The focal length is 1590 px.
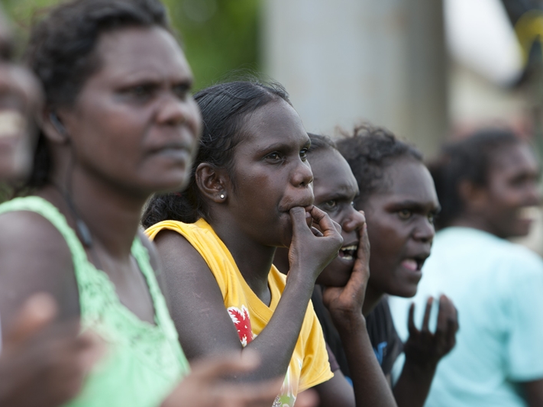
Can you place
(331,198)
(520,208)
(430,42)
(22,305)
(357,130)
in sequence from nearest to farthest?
(22,305)
(331,198)
(357,130)
(520,208)
(430,42)

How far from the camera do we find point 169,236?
198 inches

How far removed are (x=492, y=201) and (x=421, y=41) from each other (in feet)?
27.1

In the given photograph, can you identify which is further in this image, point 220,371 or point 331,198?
point 331,198

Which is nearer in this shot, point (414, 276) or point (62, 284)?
point (62, 284)

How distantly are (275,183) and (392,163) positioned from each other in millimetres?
2212

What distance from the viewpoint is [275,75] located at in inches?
746

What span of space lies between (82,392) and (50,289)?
21cm

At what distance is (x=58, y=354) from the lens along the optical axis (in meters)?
2.76

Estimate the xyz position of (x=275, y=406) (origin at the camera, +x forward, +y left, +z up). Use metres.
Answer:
(4.93, -0.01, -0.63)

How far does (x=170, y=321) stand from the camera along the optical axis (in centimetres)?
391

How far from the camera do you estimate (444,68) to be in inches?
757

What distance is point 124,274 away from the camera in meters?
3.72

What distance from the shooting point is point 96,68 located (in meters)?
3.38

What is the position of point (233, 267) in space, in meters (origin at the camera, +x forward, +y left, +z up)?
(5.17, 0.12, -0.21)

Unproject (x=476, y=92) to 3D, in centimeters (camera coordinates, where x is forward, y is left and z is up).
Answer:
(3535, -456, 248)

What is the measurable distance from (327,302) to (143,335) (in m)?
2.51

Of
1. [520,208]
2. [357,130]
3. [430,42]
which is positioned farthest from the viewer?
[430,42]

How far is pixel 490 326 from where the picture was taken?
8.59 meters

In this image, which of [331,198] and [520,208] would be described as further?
[520,208]

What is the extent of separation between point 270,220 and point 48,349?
98.3 inches

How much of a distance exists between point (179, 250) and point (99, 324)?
1.65 m

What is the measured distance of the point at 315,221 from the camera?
546 cm
